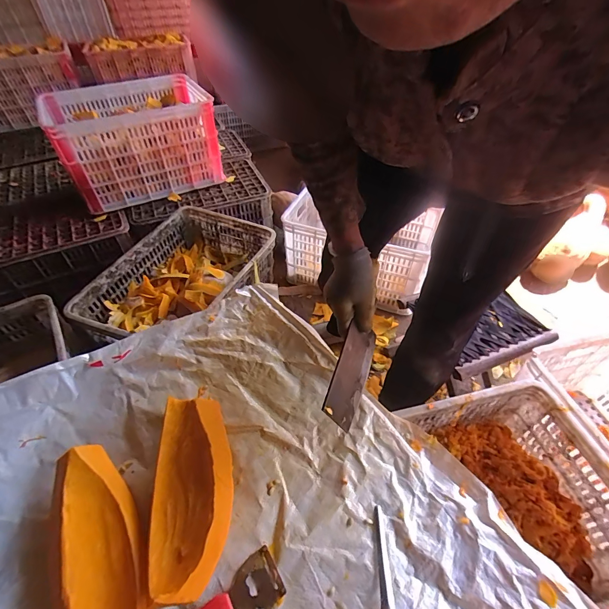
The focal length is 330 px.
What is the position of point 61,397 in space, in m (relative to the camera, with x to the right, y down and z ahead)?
(-0.411, 0.158, 0.565)

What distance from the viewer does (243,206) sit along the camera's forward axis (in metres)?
1.274

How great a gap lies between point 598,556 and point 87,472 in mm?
923

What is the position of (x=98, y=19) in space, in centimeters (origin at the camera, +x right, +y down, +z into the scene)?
(-114.6, -158.7, 185.5)

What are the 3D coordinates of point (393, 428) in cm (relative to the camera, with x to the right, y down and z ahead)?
(15.0, 20.9, 56.2)

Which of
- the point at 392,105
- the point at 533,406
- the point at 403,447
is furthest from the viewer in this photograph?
the point at 533,406

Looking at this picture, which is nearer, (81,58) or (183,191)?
(183,191)

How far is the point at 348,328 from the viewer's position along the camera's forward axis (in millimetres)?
503

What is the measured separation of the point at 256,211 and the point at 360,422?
0.979m

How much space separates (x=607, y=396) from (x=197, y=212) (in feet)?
4.569

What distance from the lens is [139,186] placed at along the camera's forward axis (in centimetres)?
120.3

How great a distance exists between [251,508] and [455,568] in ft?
0.922

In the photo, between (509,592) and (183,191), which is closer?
(509,592)

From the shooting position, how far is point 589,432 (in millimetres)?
625

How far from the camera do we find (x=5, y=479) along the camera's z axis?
47.7 centimetres

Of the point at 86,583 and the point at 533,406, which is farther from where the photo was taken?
the point at 533,406

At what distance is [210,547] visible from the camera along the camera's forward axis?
403mm

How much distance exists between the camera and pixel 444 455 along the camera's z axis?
1.738 feet

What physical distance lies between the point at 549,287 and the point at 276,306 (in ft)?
4.097

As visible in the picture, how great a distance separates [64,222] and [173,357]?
891 mm

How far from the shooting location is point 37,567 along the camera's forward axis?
1.420ft

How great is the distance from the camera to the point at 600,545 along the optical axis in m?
0.640

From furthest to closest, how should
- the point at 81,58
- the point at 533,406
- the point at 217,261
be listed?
the point at 81,58 → the point at 217,261 → the point at 533,406
